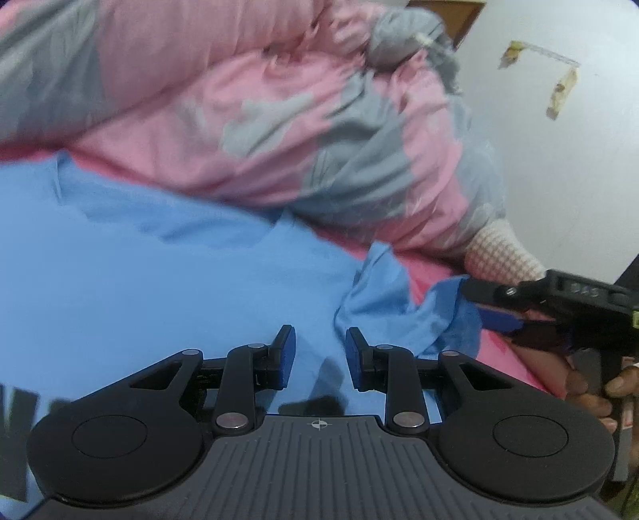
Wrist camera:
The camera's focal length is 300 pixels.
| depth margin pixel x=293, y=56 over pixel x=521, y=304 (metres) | 0.14 |
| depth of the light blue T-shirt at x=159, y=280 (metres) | 0.15 |
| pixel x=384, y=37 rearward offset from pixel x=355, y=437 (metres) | 0.29 |
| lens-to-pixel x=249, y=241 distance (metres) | 0.22 |
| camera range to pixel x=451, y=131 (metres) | 0.39 |
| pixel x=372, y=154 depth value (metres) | 0.28 |
